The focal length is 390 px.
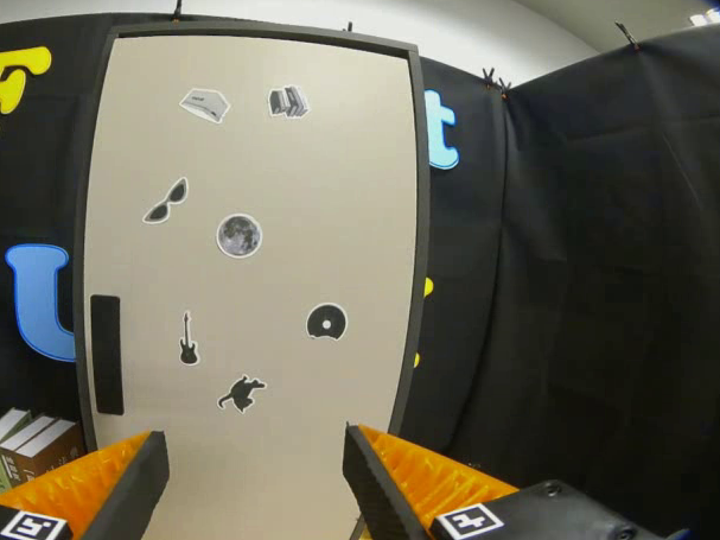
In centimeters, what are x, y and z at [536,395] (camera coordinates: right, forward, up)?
(58.6, 108.5, -43.5)

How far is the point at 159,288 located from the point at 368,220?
0.778 ft

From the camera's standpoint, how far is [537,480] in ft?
3.269

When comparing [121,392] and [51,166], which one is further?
[51,166]

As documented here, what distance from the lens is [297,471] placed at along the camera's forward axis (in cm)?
43.1

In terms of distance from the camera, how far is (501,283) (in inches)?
47.59

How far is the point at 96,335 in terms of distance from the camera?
1.101 feet

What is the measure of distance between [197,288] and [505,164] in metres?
1.121

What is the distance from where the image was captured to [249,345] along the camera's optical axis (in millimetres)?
392

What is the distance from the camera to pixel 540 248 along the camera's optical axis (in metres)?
1.110

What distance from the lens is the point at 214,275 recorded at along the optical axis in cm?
37.3

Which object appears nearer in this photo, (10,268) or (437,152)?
(10,268)

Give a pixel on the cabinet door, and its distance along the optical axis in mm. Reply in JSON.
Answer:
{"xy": [250, 291], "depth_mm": 387}

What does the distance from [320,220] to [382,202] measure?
7.5cm

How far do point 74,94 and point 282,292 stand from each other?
2.662 ft

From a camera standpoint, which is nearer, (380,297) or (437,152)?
(380,297)

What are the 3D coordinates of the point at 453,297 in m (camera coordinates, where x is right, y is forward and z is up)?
(0.291, 1.169, -0.093)

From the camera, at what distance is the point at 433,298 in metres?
1.145
